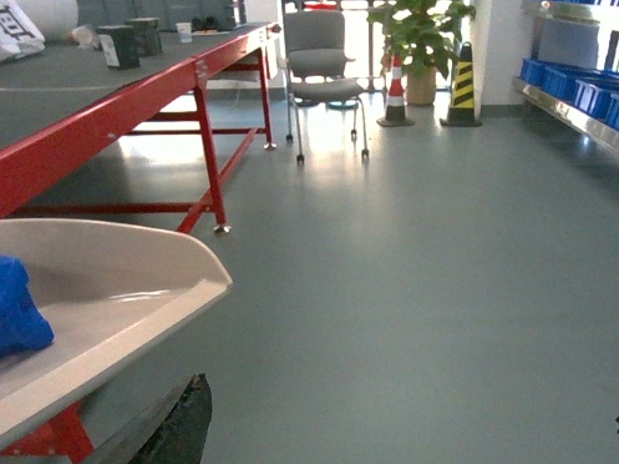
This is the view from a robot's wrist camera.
How far do I shift left or right to line up with the tray located at (107, 286) in meters?
left: 0.169
Looking down the gripper's axis, how far ahead of the tips is the tray located at (107, 286) in meters?
0.180
